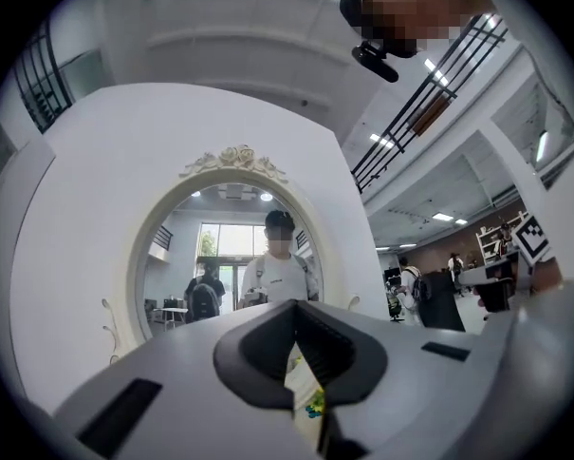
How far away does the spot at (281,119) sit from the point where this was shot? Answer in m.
Depth: 0.626 m.

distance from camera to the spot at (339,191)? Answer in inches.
20.2 in, roughly.

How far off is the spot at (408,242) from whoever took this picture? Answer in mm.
Approximately 4659 mm.

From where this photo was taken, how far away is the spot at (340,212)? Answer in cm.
Estimated at 46.7 cm.

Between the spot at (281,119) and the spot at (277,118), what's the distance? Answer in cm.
Best guess: 2.0 cm.

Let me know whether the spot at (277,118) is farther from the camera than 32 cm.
yes

